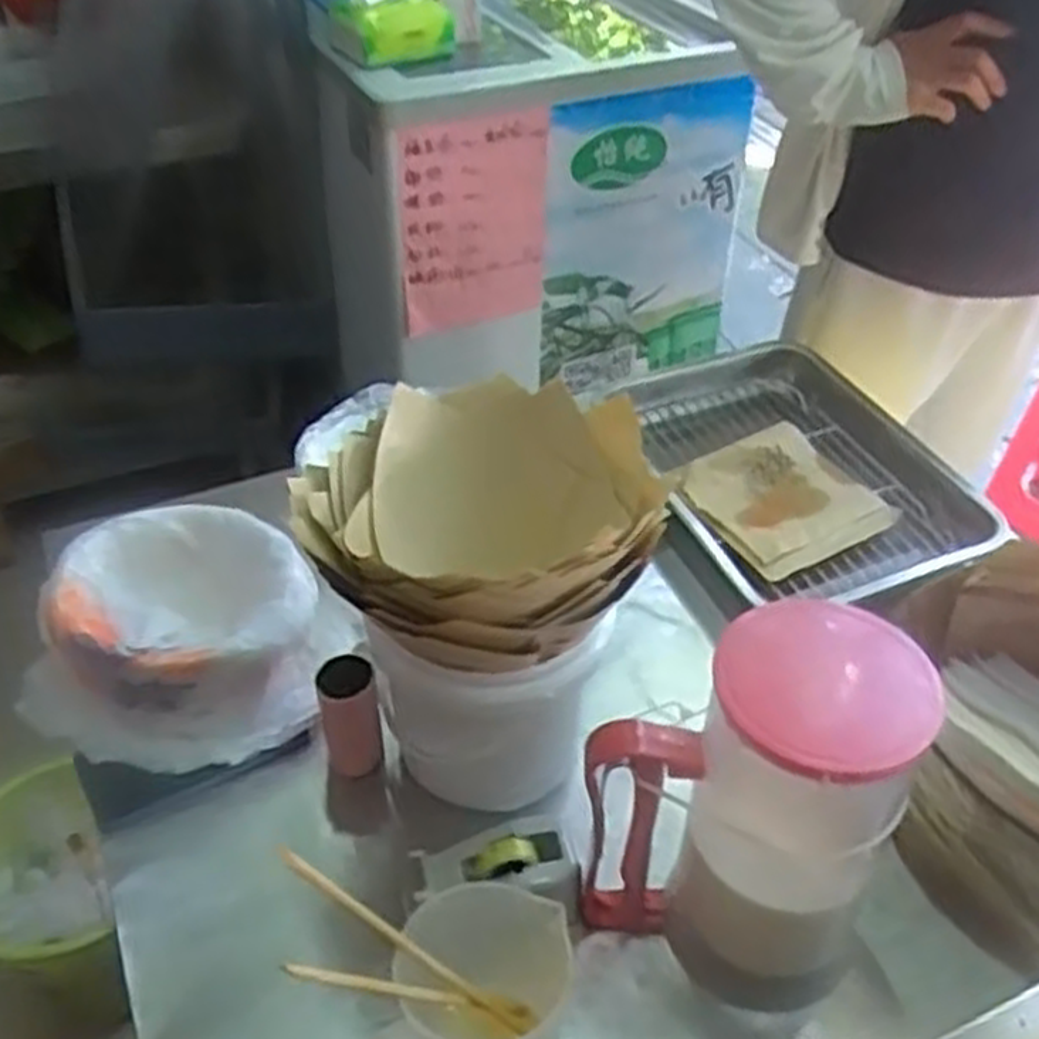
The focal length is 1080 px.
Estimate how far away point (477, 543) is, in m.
0.61
